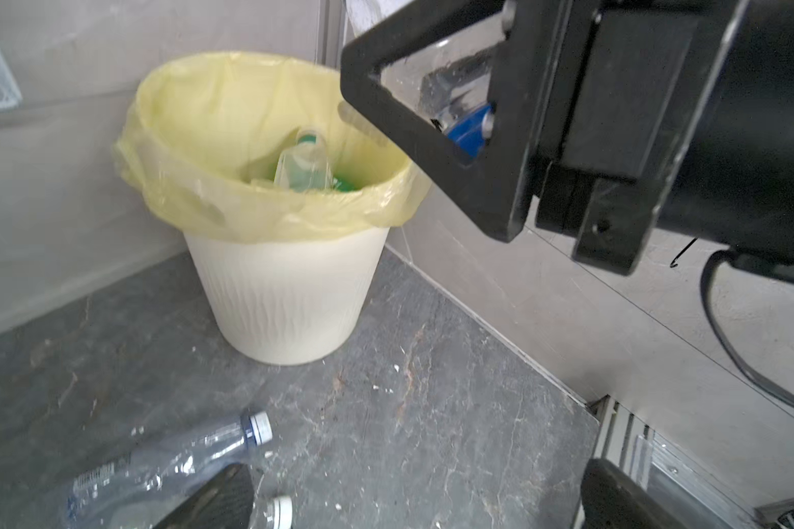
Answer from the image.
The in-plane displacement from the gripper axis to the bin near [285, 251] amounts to 121 millimeters to the left and 25 millimeters down.
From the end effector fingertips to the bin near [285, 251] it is 269 millimeters.
